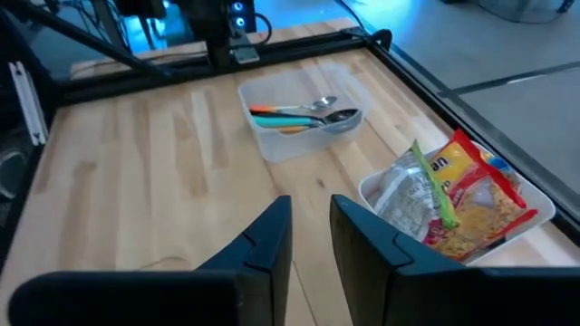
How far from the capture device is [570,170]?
1.548m

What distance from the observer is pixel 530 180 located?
1.431 ft

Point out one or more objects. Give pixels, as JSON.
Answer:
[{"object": "clear cutlery bin", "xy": [304, 118]}]

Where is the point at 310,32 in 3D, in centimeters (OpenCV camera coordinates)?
(6.1, -35.2, 80.1)

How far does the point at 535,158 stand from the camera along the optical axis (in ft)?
5.306

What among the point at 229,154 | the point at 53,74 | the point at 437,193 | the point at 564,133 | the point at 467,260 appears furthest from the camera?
the point at 564,133

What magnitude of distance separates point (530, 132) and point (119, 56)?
2.145 m

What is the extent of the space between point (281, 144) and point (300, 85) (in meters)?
0.209

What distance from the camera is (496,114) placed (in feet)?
6.145

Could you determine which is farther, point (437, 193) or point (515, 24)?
point (515, 24)

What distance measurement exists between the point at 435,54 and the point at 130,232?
2.628 metres

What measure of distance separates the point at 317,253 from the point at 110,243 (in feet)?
0.942

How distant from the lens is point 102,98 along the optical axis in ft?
2.096

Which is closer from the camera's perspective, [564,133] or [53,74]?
[53,74]

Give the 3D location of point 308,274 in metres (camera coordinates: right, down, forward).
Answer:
(0.026, 0.143, 0.371)

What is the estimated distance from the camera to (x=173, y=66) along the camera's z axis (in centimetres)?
68.7

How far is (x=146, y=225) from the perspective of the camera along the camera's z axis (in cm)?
42.4

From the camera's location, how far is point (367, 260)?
7.0cm
